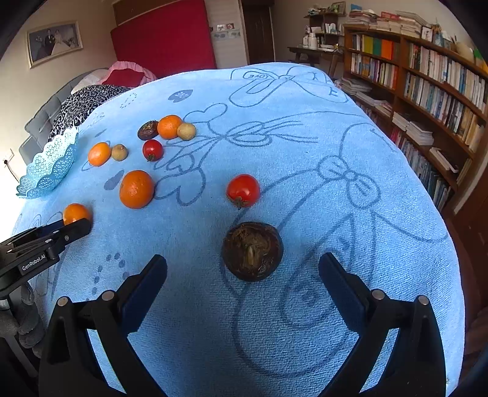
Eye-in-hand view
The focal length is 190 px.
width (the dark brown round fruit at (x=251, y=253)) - 4 cm.
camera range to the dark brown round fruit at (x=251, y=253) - 11 cm.
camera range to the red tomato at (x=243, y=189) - 15 cm.
